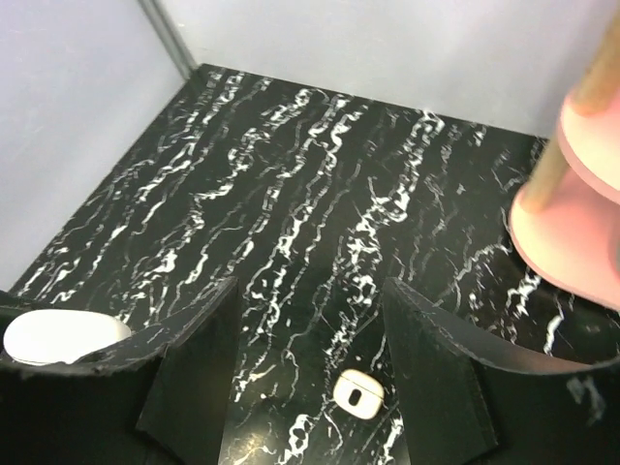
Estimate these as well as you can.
The distance from the camera to the spot at 133,226 is 0.635 m.
The distance from the camera to the spot at 134,287 is 0.577 m.
The distance from the camera to the spot at 102,58 is 0.668 m.
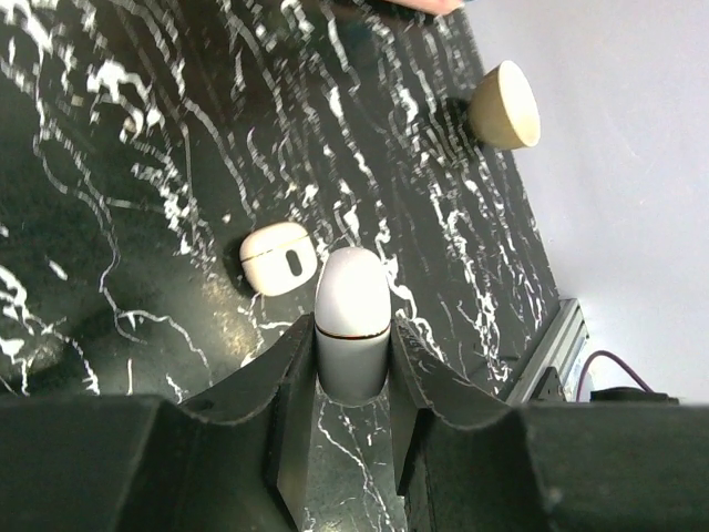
The distance from the camera to the spot at 127,326 is 0.229 m.
The distance from the camera to the spot at 255,96 is 0.323 m.
The distance from the camera to the spot at 47,123 is 0.218 m.
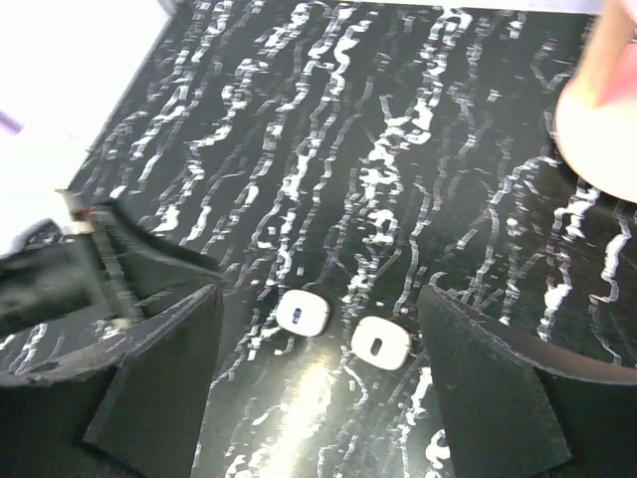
The distance from the camera to the spot at 562,128 is 0.393 m.
The distance from the camera to the spot at 403,201 is 0.452 m.
The distance from the camera to the spot at 311,77 is 0.560 m.
